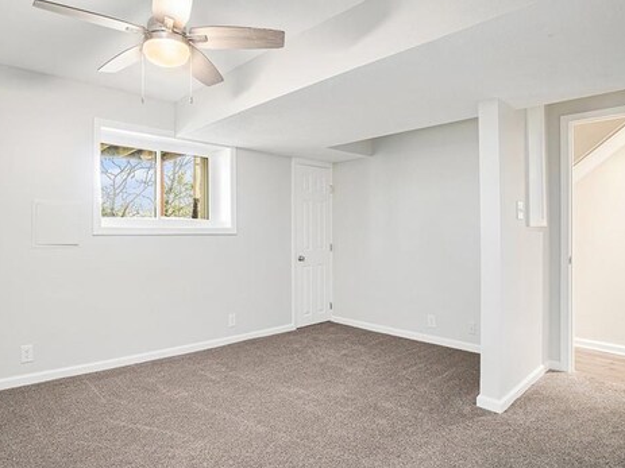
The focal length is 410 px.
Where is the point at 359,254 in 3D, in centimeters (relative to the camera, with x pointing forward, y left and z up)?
(521, -56, -26)

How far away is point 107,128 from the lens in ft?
11.4

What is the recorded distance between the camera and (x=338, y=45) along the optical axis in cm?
243

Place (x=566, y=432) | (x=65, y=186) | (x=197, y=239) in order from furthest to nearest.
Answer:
(x=197, y=239)
(x=65, y=186)
(x=566, y=432)

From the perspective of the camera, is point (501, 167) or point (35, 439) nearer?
point (35, 439)

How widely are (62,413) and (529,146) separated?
3773mm

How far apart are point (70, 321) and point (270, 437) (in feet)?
6.49

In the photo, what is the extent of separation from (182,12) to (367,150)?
133 inches

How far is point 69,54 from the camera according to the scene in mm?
2762

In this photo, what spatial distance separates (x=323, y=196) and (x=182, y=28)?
3.52 metres

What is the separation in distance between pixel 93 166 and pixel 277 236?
215cm

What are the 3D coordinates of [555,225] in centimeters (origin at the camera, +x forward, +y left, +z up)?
(371, -200, 6)

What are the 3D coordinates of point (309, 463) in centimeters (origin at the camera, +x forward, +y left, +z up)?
(206, 2, -116)

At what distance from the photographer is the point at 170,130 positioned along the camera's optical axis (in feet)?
12.6

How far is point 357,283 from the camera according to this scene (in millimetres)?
5223

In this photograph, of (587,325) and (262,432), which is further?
(587,325)

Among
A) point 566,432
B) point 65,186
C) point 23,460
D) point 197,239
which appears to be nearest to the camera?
point 23,460

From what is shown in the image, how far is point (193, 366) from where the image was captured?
3.52 meters

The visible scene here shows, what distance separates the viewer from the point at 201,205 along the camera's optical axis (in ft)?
14.2

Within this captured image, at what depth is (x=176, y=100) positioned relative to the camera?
381 cm

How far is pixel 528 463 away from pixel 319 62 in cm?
244

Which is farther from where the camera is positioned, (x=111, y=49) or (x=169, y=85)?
(x=169, y=85)

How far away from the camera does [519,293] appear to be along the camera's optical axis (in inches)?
123
